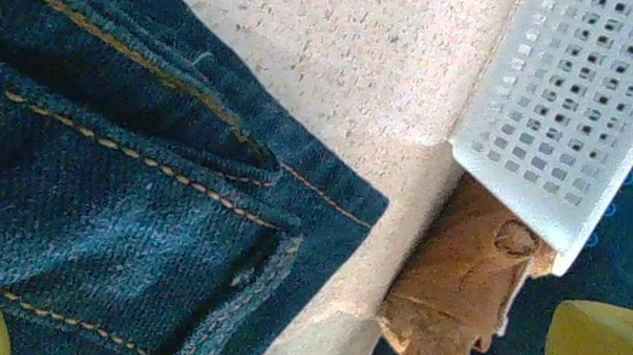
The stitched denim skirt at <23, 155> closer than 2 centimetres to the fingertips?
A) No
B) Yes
A

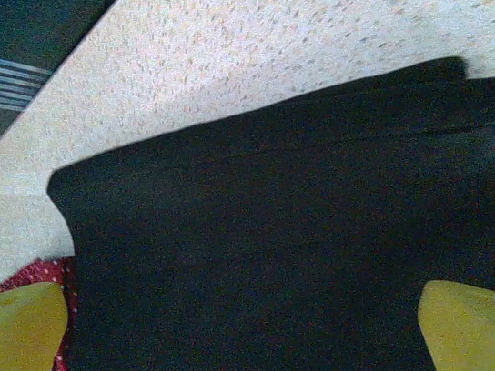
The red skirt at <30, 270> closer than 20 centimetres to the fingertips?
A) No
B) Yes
A

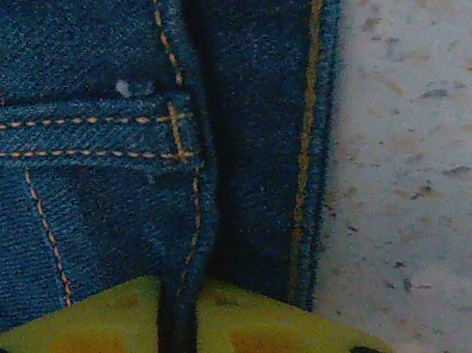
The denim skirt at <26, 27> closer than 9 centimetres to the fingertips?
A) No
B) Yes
B

